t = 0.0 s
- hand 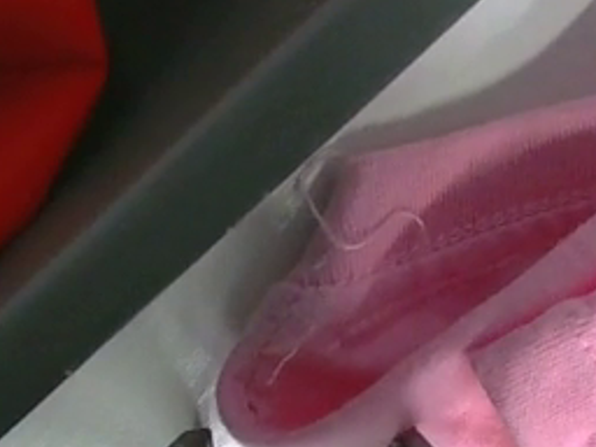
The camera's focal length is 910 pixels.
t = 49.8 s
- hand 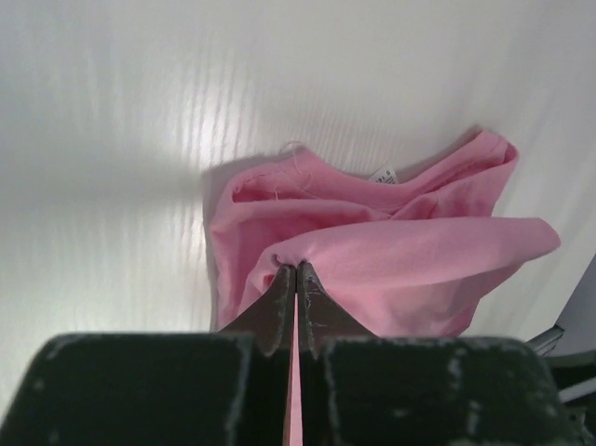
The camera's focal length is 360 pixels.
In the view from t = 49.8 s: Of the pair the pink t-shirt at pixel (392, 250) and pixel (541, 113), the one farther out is pixel (541, 113).
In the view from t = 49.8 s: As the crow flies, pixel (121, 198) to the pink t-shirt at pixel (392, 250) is 4.8 inches.
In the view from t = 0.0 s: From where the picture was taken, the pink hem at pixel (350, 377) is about 5.3 inches away.
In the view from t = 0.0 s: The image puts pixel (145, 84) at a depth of 3.5 inches.
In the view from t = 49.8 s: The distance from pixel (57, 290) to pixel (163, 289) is 1.6 inches.
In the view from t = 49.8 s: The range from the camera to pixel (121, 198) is 5.3 inches.
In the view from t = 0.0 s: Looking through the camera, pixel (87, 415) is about 5.4 inches away.
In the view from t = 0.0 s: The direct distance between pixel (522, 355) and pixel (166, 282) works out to 2.8 inches.
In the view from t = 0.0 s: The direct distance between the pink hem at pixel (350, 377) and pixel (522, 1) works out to 2.4 inches.
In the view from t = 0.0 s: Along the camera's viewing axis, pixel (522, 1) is 5.2 inches out.
